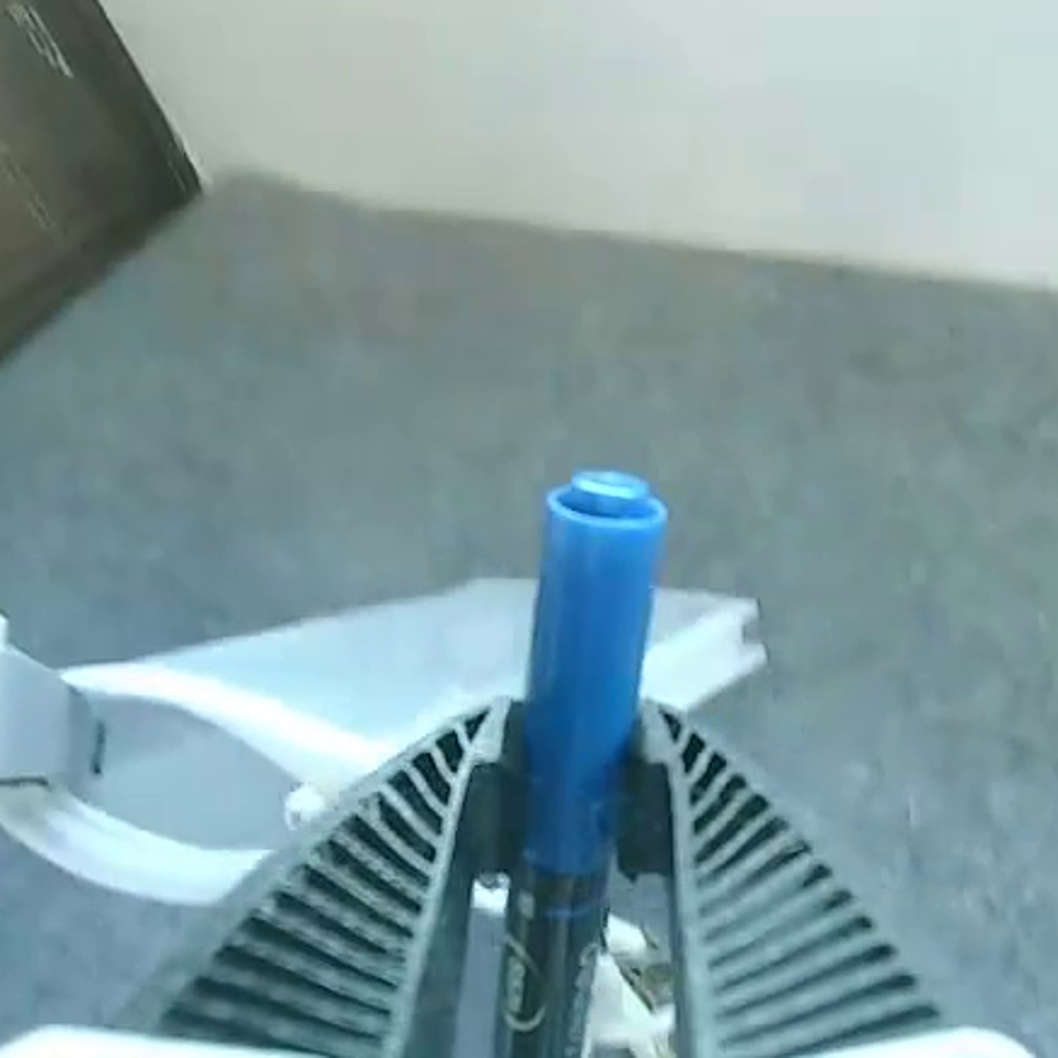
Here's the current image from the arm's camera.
gripper opening for the blue cap (cm):
1.3
the blue cap overall length (cm):
4.7
range to the blue cap (cm):
11.7
